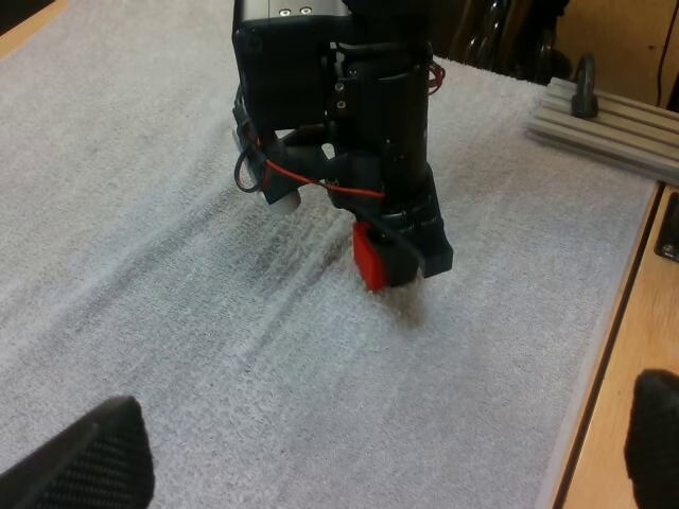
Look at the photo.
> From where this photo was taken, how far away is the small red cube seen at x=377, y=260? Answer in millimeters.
around 466 millimeters
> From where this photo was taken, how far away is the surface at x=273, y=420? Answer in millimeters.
around 444 millimeters
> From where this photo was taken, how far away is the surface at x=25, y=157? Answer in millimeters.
around 637 millimeters
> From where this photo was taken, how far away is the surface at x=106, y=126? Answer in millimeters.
around 662 millimeters
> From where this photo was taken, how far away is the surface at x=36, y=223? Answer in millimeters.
around 578 millimeters
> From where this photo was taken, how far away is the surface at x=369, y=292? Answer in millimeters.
around 513 millimeters
